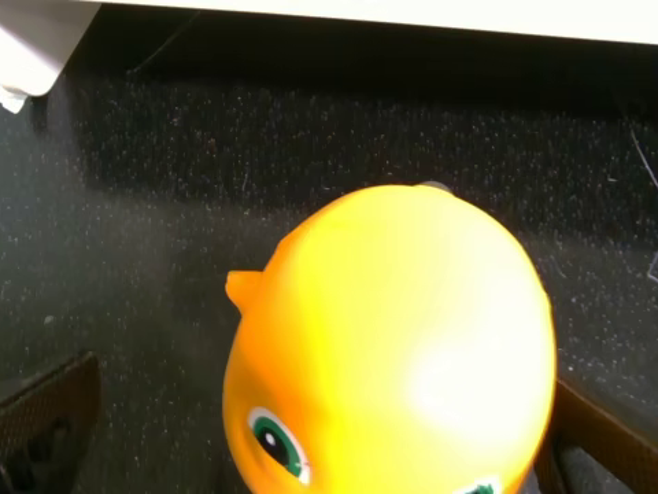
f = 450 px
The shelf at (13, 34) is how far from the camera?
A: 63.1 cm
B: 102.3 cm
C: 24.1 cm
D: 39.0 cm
C
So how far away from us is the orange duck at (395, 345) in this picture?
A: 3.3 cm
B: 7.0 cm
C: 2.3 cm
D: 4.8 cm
B
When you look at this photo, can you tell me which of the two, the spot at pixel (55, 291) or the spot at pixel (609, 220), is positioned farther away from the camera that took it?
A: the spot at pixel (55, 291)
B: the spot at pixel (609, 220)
B
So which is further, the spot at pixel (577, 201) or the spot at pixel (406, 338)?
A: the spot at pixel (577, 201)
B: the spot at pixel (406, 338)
A
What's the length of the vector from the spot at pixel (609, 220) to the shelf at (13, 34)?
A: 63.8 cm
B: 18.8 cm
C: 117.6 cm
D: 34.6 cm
D
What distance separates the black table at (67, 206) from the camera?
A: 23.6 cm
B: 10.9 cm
A
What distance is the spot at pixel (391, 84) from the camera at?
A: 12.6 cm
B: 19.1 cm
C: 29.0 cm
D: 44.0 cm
C
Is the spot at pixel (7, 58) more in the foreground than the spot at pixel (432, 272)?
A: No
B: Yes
A
